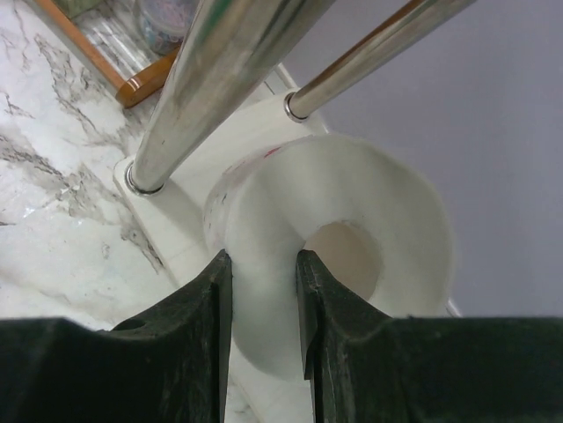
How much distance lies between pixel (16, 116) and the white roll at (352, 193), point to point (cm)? Approximately 29.3 centimetres.
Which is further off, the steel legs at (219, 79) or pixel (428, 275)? I'd go with pixel (428, 275).
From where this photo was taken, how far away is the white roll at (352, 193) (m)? About 0.139 metres from the camera.
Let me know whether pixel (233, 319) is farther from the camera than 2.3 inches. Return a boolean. True
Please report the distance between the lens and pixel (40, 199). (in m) I'd estimate 0.282 metres.
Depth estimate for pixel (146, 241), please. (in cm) 31.8 centimetres from the camera.
